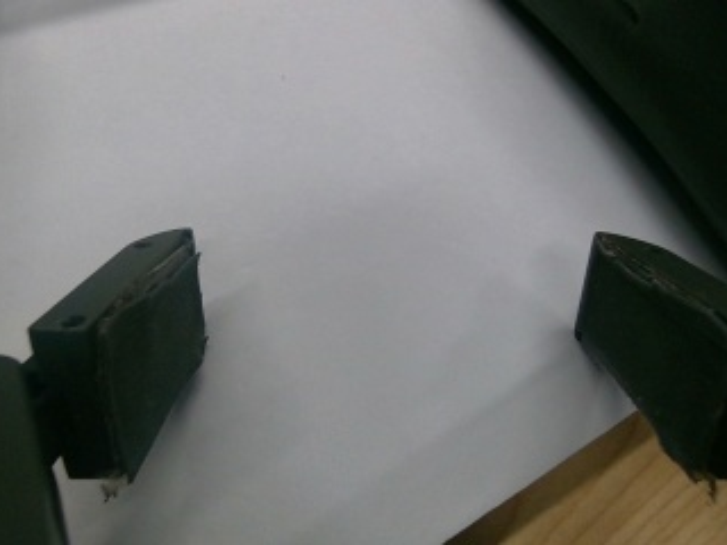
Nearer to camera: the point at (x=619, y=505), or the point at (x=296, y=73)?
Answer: point at (x=619, y=505)
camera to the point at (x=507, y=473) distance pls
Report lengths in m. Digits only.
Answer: 0.086
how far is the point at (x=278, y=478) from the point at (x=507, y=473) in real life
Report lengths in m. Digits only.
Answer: 0.040
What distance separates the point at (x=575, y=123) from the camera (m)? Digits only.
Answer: 0.144
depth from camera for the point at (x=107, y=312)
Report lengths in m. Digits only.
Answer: 0.067
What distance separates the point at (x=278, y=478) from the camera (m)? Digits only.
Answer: 0.084
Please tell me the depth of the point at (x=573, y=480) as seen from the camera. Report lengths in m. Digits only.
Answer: 0.087
